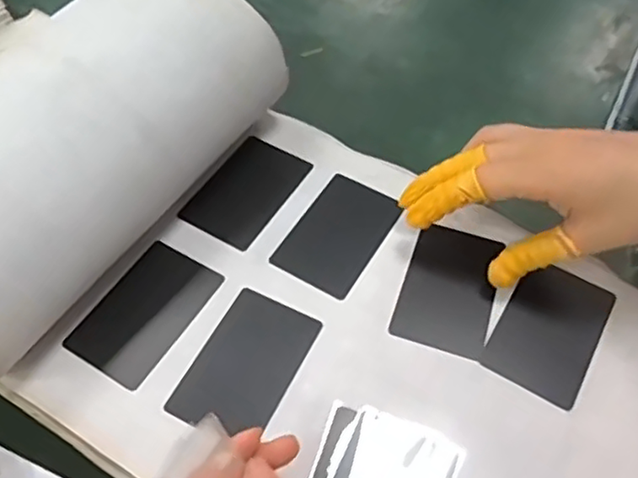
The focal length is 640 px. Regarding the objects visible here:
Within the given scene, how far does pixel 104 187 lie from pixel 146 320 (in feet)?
0.271

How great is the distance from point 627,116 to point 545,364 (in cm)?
27.9

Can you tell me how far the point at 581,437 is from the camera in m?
0.330

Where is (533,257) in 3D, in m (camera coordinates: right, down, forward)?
(0.119, 0.010, 0.355)

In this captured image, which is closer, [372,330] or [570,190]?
[570,190]

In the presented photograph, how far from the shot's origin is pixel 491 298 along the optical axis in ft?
1.246

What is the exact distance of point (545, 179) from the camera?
0.334m

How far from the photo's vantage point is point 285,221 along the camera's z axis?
0.414 metres

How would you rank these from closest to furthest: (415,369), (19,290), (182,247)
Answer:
1. (19,290)
2. (415,369)
3. (182,247)

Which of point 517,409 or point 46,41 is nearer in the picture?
point 517,409

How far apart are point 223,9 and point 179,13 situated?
0.091ft

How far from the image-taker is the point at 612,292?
38.2 cm

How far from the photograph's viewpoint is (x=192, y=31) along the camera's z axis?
38.6 centimetres

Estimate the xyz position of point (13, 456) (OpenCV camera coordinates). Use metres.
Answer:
(-0.174, 0.124, 0.365)

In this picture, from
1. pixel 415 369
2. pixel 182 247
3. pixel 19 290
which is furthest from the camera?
pixel 182 247

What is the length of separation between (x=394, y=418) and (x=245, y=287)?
0.116m

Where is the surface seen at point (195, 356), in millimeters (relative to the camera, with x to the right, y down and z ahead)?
(-70, 66, 362)

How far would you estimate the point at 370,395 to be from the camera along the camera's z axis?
0.343 metres

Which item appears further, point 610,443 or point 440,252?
point 440,252

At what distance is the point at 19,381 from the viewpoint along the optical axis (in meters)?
0.347

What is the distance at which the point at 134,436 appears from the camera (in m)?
0.333

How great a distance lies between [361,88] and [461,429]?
31.9cm

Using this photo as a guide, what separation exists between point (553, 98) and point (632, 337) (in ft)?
0.813
